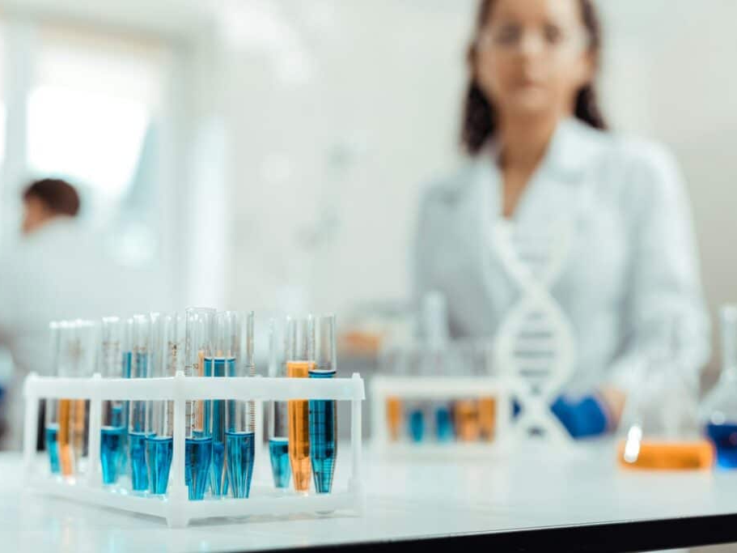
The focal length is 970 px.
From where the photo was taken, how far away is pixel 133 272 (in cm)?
277

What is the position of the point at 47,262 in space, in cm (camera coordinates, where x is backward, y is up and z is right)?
(-254, 4, -85)

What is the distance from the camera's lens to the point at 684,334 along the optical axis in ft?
6.28

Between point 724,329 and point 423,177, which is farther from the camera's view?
point 423,177

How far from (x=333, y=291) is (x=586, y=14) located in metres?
1.83

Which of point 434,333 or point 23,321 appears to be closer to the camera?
point 434,333

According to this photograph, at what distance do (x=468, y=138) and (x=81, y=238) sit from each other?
108cm

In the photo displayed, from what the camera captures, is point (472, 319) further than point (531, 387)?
Yes

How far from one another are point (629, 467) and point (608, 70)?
12.4 feet

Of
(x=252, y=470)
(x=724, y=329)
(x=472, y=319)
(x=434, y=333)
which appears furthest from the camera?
(x=472, y=319)

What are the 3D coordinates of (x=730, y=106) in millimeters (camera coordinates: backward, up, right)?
(-4016, 702, 1497)

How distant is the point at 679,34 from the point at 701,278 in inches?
44.4

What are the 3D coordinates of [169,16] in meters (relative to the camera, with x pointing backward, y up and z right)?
(-3.91, 1.05, -0.81)

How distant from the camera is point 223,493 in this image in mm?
626

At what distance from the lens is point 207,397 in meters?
0.62

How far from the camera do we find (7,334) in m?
2.63

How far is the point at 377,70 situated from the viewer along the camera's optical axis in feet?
13.5

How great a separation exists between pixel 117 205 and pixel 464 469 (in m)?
3.13

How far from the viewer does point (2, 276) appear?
2.55 metres

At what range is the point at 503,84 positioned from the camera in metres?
2.33

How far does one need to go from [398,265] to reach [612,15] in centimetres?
161

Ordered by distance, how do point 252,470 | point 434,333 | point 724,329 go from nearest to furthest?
point 252,470
point 724,329
point 434,333

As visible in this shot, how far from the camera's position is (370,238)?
13.2 feet
